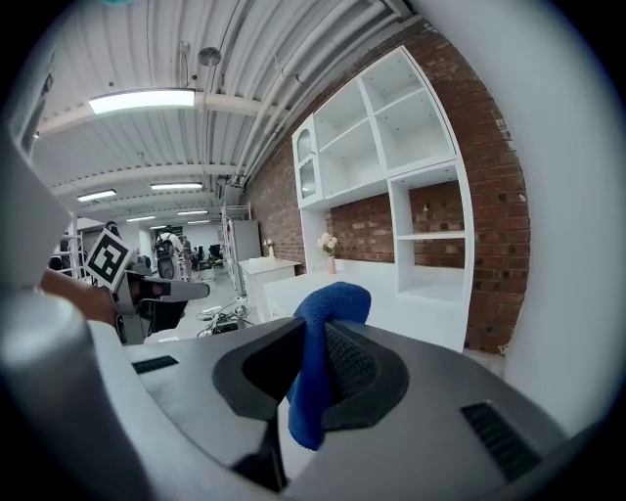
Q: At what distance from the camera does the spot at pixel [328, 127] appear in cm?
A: 91.9
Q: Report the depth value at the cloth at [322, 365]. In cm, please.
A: 9.1
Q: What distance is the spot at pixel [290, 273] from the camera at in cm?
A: 171.3
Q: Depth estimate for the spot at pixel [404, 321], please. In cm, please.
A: 39.9
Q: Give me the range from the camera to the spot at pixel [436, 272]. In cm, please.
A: 61.7
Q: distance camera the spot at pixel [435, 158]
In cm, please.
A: 38.7
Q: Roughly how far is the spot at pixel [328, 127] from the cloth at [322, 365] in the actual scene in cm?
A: 126.9
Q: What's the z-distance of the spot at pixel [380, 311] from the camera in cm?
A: 48.6
